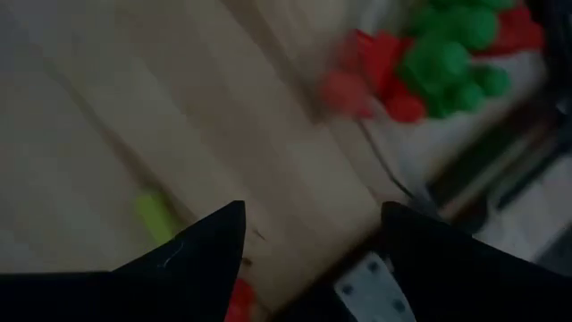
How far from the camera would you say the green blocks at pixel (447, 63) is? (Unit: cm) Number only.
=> 19.0
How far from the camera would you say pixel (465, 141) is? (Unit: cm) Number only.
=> 29.7
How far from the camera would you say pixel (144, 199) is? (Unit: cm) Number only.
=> 20.0
